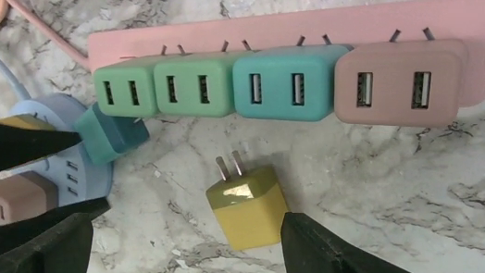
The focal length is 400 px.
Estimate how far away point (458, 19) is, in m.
0.16
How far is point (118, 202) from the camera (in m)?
0.35
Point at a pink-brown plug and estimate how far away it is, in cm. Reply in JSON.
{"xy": [10, 201], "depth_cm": 31.7}
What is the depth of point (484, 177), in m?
0.19
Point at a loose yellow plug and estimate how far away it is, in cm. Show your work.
Location: (248, 206)
Edges: (214, 213), (280, 187)
Apparent span = sqrt((280 - 214)^2 + (213 - 187)^2) = 71 px
Physical span ≈ 4.5 cm
Depth = focal length * physical span / apparent span = 400 * 4.5 / 71 = 25.4 cm
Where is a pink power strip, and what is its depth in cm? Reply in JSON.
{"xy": [478, 25], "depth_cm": 15.4}
